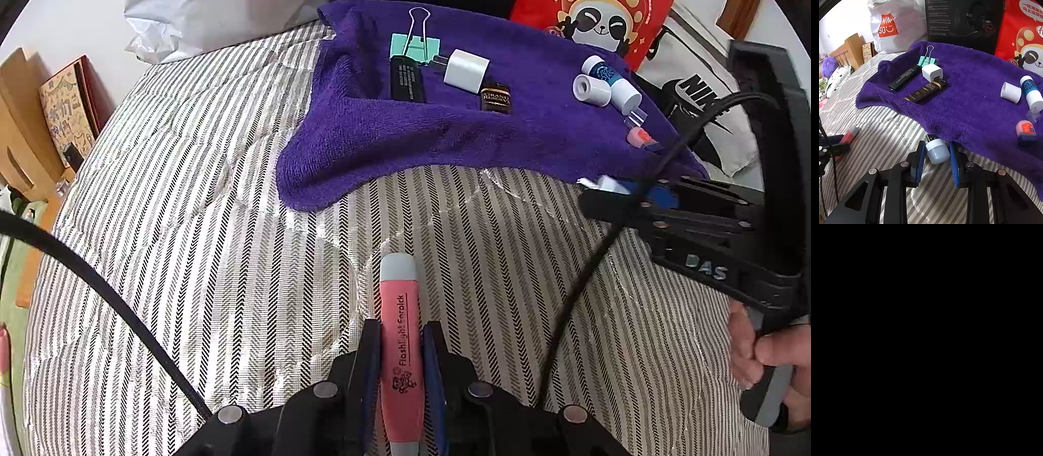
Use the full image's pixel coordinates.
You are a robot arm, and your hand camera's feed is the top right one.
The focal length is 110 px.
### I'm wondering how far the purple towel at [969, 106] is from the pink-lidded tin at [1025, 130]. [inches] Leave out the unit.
3.6

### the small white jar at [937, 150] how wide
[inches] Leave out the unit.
0.9

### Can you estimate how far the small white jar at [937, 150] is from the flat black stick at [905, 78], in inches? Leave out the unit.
5.8

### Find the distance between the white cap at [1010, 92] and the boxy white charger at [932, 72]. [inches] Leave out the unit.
5.3

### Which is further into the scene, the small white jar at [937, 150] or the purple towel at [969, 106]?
purple towel

